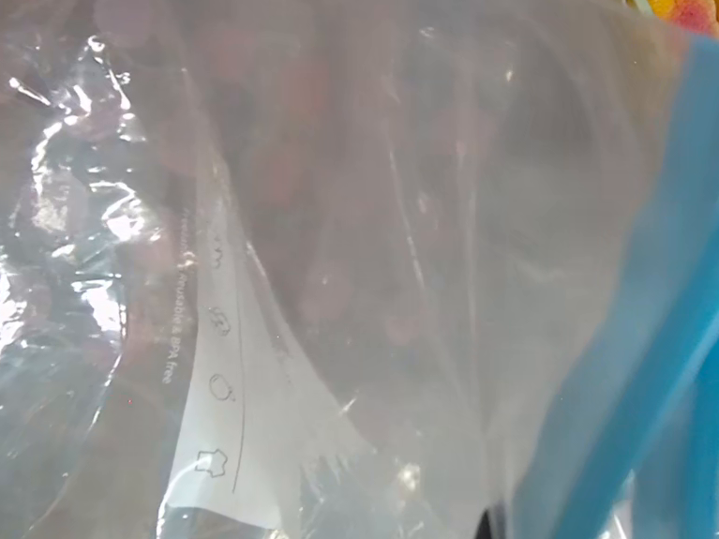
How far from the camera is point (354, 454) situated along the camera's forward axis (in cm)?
31.1

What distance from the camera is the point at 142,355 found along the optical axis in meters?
0.309

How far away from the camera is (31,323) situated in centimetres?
30.7

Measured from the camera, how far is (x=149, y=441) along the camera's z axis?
0.309 meters

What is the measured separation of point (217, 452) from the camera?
0.310 metres

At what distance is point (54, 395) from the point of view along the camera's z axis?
1.010ft

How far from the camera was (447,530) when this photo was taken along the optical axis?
31.3 centimetres

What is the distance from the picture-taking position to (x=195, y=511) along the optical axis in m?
0.309

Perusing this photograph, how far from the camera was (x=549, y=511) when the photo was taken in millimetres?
88
